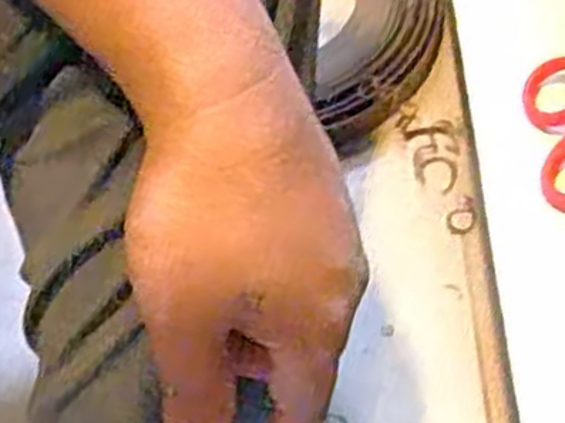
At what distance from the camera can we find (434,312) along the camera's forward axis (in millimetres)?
595

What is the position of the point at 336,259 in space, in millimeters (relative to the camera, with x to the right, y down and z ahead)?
(18, 16, 327)

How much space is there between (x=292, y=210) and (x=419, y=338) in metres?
0.298

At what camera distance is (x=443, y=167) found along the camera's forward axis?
0.634 m

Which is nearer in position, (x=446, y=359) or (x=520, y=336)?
(x=520, y=336)

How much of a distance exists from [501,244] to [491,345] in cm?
13.5

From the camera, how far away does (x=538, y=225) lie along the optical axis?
18.23 inches

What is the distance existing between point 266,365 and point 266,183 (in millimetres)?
69

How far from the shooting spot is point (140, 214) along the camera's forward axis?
1.006 ft

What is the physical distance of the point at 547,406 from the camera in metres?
0.438

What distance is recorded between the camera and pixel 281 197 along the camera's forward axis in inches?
12.10

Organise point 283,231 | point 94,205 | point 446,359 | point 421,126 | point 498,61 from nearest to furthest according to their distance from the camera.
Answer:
1. point 283,231
2. point 94,205
3. point 498,61
4. point 446,359
5. point 421,126

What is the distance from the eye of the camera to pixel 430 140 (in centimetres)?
63.9

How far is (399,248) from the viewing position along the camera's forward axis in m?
0.613

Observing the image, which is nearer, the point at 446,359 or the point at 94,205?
the point at 94,205

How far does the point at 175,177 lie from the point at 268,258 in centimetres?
3.8

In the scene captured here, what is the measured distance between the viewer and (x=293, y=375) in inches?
13.54

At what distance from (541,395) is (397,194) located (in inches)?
8.46

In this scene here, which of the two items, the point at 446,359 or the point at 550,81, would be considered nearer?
the point at 550,81

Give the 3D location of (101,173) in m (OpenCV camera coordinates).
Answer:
(-0.068, -0.015, 0.383)

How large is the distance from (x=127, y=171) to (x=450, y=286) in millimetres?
282

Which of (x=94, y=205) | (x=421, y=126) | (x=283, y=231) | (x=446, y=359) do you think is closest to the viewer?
(x=283, y=231)

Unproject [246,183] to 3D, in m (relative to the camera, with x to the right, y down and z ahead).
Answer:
(-0.011, -0.009, 0.301)
